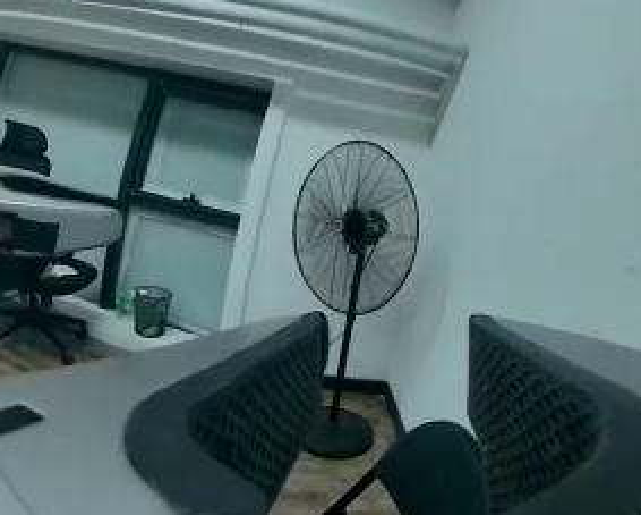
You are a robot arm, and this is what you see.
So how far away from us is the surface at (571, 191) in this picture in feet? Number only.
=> 2.1
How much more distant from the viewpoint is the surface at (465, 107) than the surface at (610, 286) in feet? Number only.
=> 2.9
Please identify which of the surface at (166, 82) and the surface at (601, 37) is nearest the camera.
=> surface at (601, 37)
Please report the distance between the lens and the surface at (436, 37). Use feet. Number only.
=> 4.5
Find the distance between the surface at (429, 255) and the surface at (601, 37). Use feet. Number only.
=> 4.2
